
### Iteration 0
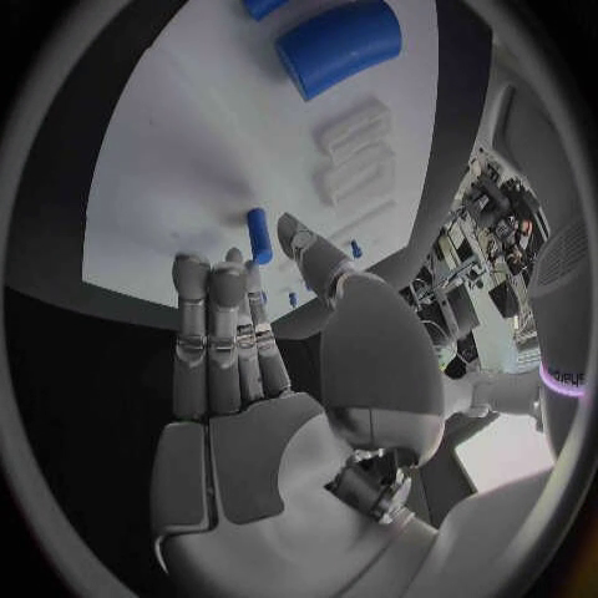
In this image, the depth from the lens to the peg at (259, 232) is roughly 13 centimeters.
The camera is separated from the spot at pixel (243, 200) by 13 centimeters.
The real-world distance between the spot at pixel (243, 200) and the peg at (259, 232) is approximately 3 centimeters.
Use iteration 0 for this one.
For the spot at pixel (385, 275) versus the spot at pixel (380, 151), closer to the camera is the spot at pixel (380, 151).

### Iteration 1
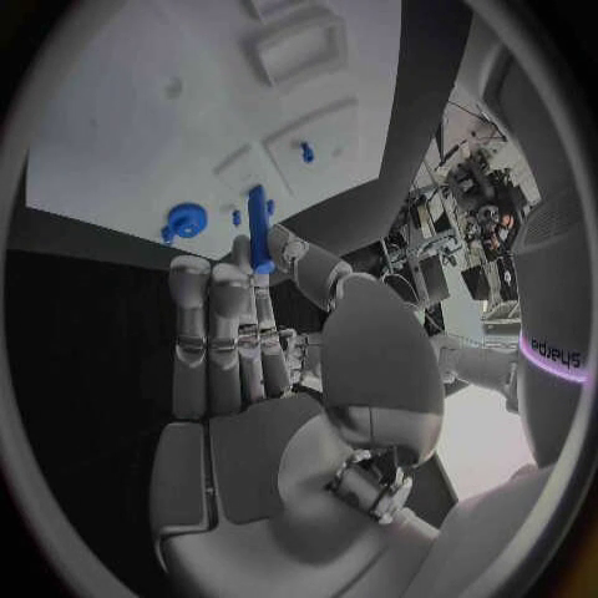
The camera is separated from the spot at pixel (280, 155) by 18 centimeters.

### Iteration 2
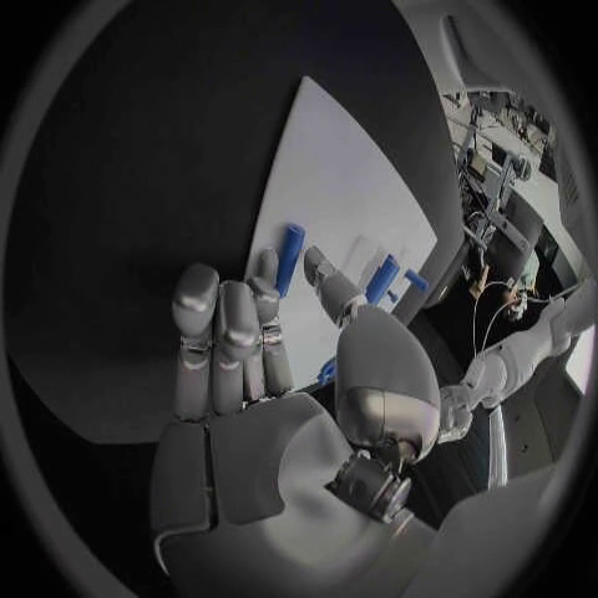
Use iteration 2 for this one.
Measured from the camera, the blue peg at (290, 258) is 11 centimeters away.
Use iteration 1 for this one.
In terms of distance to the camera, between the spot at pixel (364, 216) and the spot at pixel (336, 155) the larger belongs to the spot at pixel (364, 216).
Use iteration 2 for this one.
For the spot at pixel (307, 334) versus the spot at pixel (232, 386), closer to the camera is the spot at pixel (232, 386).
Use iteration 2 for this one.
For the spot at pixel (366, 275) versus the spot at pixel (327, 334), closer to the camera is the spot at pixel (366, 275).
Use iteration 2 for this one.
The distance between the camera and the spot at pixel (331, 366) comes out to 34 centimeters.
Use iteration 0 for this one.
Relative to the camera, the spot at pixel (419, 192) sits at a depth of 18 centimeters.
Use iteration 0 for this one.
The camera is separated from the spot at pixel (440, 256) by 110 centimeters.
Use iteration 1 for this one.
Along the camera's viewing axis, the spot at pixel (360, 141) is 18 centimeters out.
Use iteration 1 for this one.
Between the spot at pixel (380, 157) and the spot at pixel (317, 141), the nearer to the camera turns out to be the spot at pixel (317, 141).
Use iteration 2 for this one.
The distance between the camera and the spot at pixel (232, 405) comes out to 8 centimeters.
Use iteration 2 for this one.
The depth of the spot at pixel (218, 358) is 8 centimeters.
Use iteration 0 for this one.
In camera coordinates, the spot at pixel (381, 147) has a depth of 12 centimeters.
